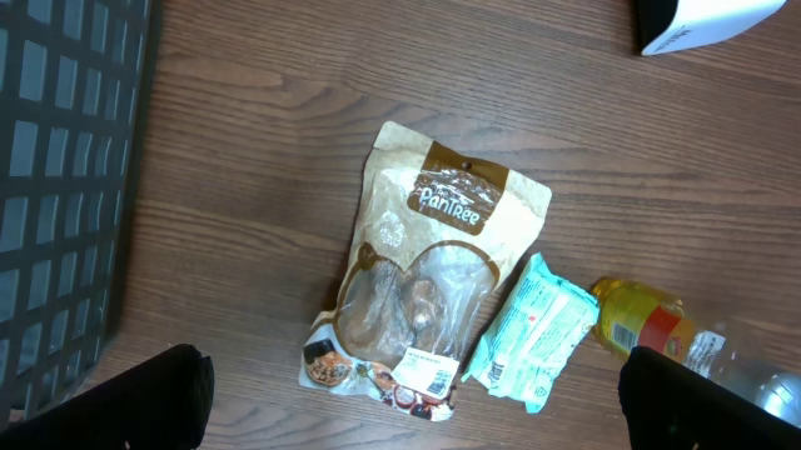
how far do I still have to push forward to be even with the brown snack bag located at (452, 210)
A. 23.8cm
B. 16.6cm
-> A
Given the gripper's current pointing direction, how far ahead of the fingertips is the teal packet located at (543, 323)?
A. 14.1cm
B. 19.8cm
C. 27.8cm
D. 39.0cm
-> B
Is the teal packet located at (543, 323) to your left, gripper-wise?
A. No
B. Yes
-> A
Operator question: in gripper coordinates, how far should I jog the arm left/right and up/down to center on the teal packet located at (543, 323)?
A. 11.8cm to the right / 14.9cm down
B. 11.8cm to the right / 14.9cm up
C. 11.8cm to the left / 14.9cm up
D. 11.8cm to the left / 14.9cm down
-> A
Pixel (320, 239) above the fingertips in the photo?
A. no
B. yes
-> B
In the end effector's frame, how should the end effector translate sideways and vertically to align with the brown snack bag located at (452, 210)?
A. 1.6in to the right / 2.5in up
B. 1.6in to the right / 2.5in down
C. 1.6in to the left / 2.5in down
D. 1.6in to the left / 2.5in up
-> B
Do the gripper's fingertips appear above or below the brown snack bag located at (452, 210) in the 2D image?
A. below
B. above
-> A
